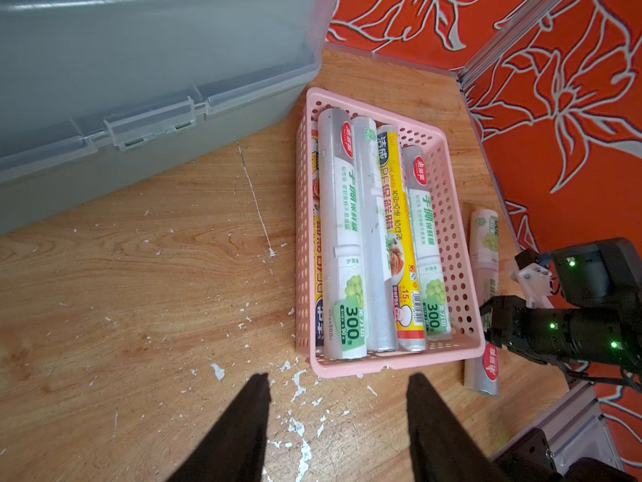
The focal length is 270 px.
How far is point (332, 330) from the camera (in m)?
0.297
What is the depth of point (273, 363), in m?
0.330
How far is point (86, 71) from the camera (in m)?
0.184
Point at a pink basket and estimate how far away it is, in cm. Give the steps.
Position in the image: (466, 346)
Edges: (358, 102), (393, 368)
Span in pixels = √((393 − 358)² + (368 − 102)²) = 268 px
True span ≈ 33.7 cm
Depth = focal length × true span / span in pixels = 270 × 33.7 / 268 = 34.0 cm
